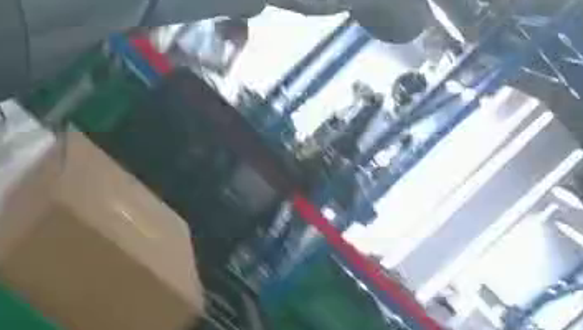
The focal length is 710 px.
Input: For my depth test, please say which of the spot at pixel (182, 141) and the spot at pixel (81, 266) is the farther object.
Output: The spot at pixel (182, 141)
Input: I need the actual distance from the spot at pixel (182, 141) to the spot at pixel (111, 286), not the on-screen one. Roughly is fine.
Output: 964 mm
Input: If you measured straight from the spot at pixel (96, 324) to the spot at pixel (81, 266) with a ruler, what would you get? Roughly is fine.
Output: 68 mm
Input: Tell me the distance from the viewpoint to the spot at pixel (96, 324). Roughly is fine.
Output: 718 mm
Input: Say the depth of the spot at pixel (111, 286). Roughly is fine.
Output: 709 mm
